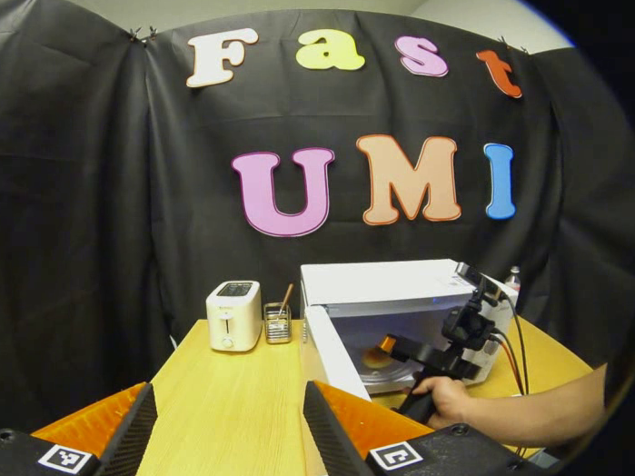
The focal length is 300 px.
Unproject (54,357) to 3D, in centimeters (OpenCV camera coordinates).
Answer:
(-52.9, 28.7, 36.7)

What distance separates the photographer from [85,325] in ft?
1.587

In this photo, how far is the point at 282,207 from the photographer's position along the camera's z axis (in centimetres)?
86.5

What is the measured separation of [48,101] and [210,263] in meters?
0.720

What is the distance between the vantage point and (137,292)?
72.9 cm

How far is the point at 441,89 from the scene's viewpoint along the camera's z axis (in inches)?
32.37

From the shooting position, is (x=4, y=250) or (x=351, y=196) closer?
(x=4, y=250)

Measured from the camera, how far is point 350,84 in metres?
0.833

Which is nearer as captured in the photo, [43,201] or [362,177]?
[43,201]

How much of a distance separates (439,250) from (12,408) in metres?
1.208

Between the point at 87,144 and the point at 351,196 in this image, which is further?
the point at 351,196

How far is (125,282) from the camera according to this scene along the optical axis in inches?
26.88

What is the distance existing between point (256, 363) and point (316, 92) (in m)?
0.901

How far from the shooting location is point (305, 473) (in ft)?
0.947

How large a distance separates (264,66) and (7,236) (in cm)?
92.5

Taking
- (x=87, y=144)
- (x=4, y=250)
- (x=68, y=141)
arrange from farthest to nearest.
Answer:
1. (x=87, y=144)
2. (x=68, y=141)
3. (x=4, y=250)

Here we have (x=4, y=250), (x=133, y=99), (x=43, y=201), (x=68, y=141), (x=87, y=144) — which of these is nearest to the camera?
(x=4, y=250)

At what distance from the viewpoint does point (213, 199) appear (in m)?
0.841

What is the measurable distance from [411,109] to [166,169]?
823mm

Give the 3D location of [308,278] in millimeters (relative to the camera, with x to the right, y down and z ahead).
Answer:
(-16, 89, 563)

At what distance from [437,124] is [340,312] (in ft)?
2.563

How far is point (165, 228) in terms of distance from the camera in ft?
2.663

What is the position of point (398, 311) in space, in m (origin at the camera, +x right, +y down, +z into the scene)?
(0.137, 0.128, 0.450)
